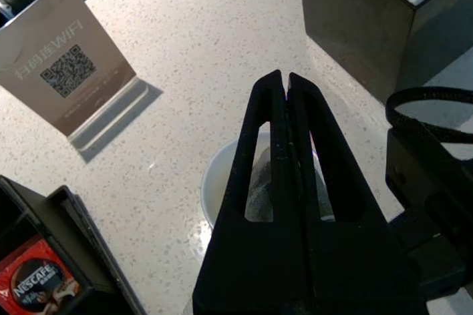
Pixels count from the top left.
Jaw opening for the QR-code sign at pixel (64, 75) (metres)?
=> Roughly 0.042 m.
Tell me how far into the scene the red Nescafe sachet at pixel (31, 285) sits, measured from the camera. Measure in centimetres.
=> Roughly 34.9 cm.
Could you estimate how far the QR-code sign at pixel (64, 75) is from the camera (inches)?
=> Roughly 16.0 in.
